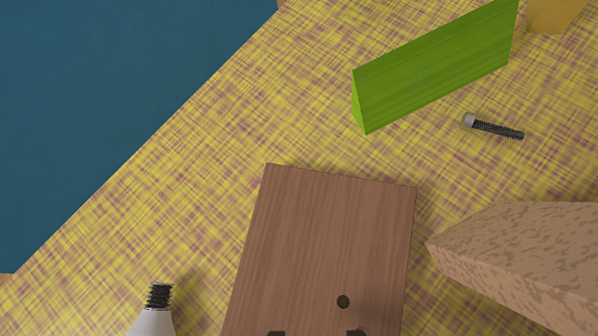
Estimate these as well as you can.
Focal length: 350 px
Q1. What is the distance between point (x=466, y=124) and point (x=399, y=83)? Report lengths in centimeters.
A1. 5 centimeters

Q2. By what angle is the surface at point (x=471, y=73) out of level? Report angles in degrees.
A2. 68°

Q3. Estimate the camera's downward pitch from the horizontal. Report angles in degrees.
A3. 69°

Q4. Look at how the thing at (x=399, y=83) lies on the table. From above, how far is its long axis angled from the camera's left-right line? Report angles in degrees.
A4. 26°

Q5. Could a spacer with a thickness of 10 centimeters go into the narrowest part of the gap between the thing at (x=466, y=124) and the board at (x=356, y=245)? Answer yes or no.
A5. no

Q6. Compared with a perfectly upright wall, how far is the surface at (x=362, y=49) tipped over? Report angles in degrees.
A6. 90°

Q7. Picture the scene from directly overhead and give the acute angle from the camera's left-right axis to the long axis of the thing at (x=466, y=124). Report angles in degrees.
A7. 23°

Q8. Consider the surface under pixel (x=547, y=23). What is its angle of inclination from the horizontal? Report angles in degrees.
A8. 90°

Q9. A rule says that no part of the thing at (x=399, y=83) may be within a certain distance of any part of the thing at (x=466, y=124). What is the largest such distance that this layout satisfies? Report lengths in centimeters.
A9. 2 centimeters

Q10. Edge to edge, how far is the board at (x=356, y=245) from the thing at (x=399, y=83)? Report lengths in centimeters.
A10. 3 centimeters

